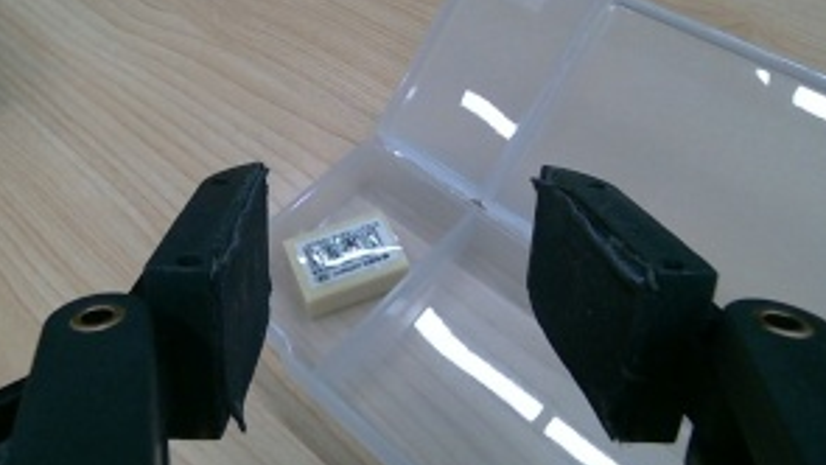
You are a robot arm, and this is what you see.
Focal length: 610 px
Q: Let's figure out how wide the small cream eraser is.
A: 3.3 cm.
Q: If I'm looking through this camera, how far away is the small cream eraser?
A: 18.7 cm.
